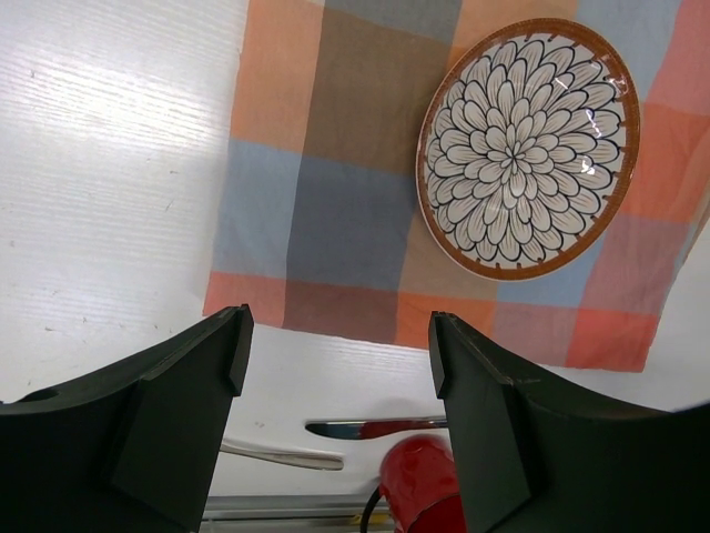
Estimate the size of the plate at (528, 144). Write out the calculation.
True size ≈ 20.4 cm
Opposite edges: (527, 21), (527, 278)
Size in pixels = 278 - 21 = 257 px
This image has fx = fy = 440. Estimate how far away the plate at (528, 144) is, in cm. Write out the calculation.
Distance from the camera = focal length · true size / size in pixels = 440 · 20.4 / 257 = 34.9 cm
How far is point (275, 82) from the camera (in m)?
0.311
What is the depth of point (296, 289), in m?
0.362
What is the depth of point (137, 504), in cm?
8.1
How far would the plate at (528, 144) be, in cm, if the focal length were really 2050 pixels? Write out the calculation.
Distance from the camera = focal length · true size / size in pixels = 2050 · 20.4 / 257 = 162.7 cm
